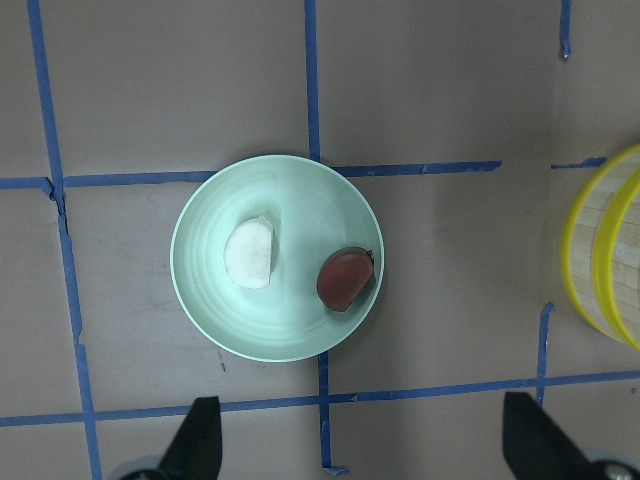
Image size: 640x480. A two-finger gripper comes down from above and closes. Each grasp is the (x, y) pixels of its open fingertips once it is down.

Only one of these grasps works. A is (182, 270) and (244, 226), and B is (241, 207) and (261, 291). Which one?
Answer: B

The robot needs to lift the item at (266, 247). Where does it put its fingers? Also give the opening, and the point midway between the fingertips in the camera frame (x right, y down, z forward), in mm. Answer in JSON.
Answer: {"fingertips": [[214, 247], [282, 248]], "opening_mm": 64, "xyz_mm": [-70, 6, 440]}

